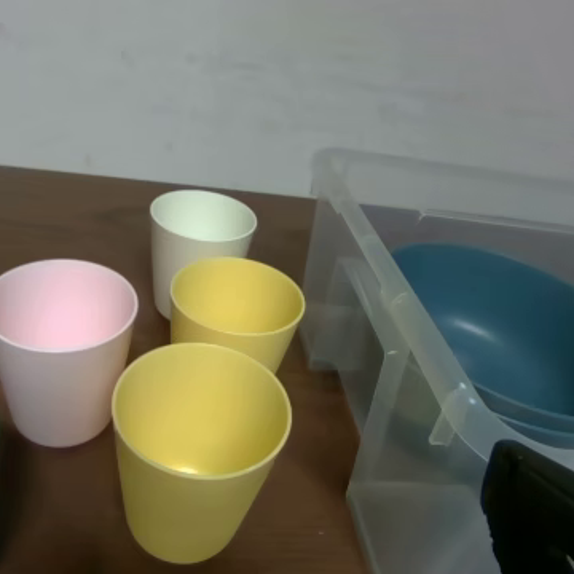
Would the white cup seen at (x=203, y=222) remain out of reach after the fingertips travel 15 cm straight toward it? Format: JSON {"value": true}
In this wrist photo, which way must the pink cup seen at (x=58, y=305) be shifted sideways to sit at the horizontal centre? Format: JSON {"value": "right"}
